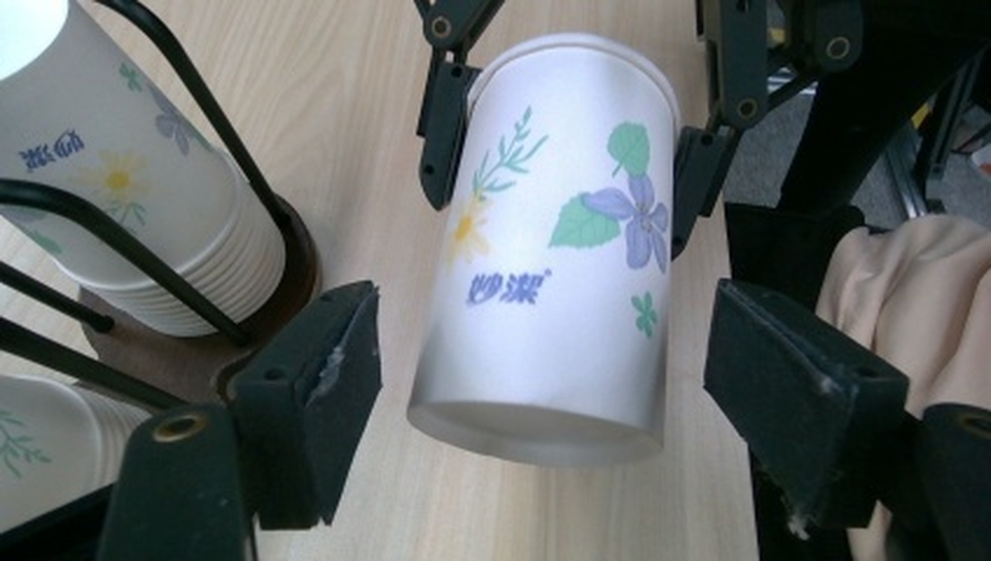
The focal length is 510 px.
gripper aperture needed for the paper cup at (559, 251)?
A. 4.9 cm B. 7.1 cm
A

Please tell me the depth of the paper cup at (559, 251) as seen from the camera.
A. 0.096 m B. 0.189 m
A

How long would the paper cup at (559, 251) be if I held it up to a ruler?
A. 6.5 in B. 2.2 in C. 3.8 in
C

